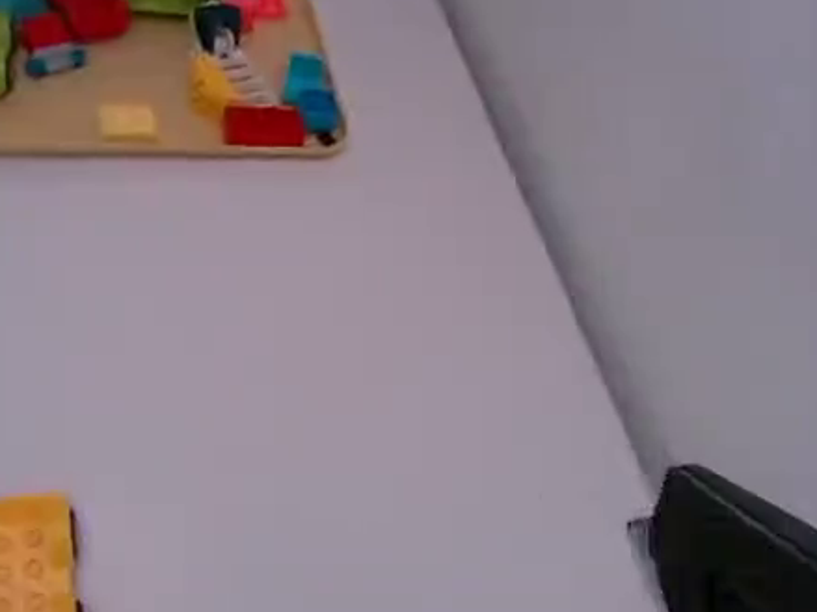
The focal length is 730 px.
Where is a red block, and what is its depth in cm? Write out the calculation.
Pixel: (252, 125)
Opposite edges: (224, 125), (304, 125)
Apparent size = 304 - 224 = 80 px
True size ≈ 6.7 cm
Distance from the camera = focal length × true size / apparent size = 730 × 6.7 / 80 = 61.1 cm
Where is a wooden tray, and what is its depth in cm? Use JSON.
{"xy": [45, 116], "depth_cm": 58.9}
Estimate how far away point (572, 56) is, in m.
0.62
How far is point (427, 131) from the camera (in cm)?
67.8
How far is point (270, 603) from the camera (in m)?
0.41
